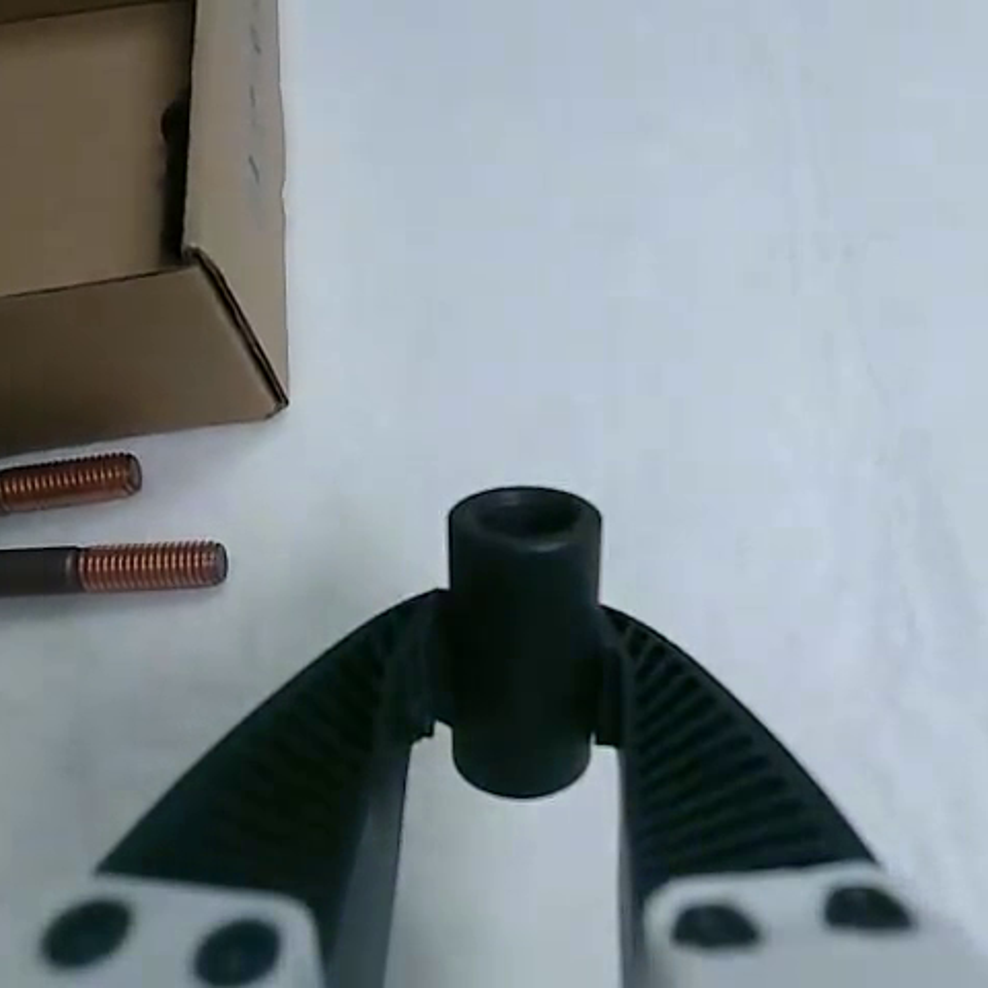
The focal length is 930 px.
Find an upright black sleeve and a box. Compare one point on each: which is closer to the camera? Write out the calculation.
Upright black sleeve: at (519, 639), depth ≈ 11.4 cm
Box: at (64, 206), depth ≈ 23.0 cm
Comparison: 11.4 < 23.0
Answer: upright black sleeve
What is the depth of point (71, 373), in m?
0.183
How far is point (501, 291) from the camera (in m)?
0.215
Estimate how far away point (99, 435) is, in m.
0.204
